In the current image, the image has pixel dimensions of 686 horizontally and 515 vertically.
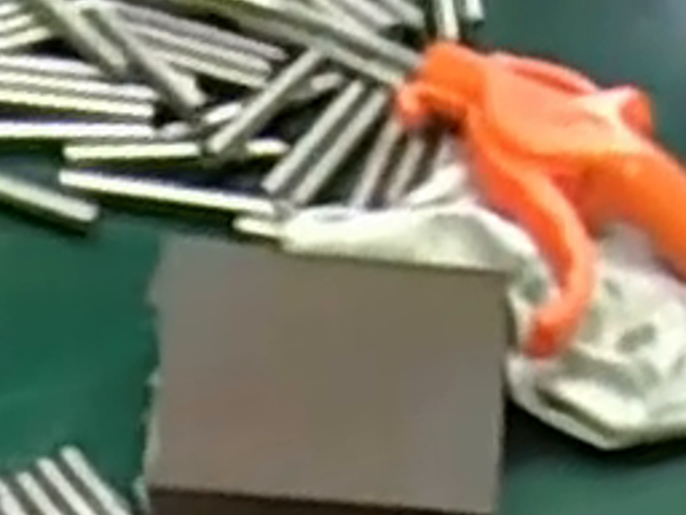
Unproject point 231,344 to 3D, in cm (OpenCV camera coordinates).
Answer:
(-2.5, 1.9, 42.6)

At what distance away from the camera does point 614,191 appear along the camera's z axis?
487 millimetres

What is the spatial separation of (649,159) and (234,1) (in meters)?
0.14

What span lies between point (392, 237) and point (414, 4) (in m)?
0.14

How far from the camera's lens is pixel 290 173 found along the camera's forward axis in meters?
0.52

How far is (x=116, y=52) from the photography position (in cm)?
54.5

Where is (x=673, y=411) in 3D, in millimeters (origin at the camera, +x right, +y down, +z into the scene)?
(77, 36, 435)

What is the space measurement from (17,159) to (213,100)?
0.06 metres

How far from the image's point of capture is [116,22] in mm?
553

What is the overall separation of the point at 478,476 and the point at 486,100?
0.429 feet

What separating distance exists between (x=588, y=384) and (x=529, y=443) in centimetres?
2.8

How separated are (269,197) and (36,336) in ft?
0.24

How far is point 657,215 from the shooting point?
0.48m

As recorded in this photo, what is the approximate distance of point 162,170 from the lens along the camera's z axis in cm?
51.4

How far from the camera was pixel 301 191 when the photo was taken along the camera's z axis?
0.51m

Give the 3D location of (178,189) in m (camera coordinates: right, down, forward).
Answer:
(-0.043, -0.018, 0.507)

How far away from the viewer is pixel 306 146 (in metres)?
0.52

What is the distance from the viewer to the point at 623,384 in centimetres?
43.4
